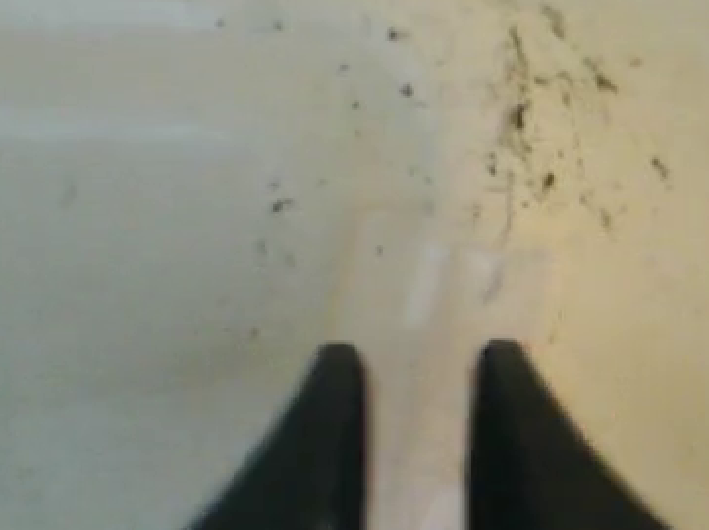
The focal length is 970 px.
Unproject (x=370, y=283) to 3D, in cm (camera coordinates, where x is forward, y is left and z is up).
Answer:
(13.6, -0.2, -0.3)

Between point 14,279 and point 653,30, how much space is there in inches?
3.52

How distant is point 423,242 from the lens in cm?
13.5

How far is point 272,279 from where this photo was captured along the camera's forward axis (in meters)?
0.134

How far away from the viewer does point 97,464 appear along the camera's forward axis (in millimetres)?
135

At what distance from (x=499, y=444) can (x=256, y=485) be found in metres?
0.023

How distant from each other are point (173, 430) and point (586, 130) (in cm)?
7.0

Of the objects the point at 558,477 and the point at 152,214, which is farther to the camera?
the point at 152,214

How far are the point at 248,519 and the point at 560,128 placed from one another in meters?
0.074

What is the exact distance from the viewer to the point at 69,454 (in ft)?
0.439

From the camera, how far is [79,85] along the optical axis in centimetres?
11.5

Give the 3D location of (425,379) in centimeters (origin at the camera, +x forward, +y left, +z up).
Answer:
(13.9, -1.0, -1.6)

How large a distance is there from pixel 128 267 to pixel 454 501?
0.189 feet

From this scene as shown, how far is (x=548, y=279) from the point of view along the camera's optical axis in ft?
0.451

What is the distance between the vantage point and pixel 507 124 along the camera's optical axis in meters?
0.132

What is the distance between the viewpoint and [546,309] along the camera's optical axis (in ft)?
0.454

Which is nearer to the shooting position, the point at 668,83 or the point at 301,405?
the point at 301,405

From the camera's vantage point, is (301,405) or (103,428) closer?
(301,405)

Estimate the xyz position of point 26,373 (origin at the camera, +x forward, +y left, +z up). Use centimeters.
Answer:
(13.0, 4.2, -1.4)

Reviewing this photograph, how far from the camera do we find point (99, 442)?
5.28 inches
